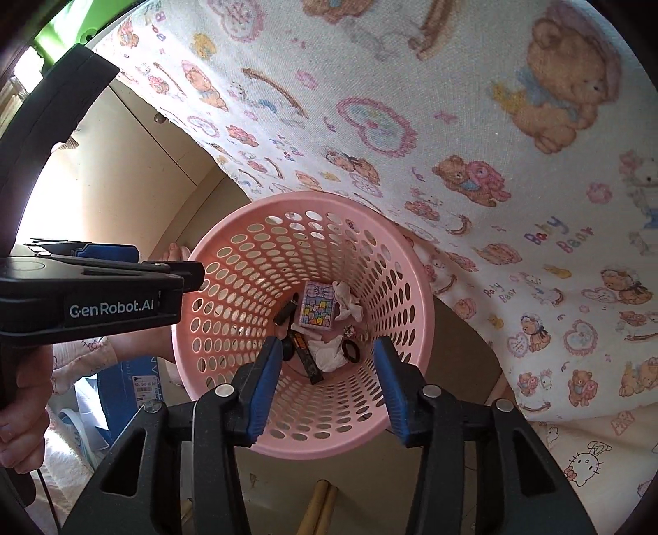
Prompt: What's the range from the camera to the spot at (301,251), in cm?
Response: 32.7 cm

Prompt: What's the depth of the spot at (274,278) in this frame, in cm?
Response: 36.3 cm

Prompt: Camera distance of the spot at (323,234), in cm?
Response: 28.4 cm

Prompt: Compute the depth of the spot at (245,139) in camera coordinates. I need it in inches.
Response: 6.7 in

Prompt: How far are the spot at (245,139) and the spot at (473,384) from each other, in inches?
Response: 18.2 in

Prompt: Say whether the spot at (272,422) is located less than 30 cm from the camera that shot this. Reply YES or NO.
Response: YES

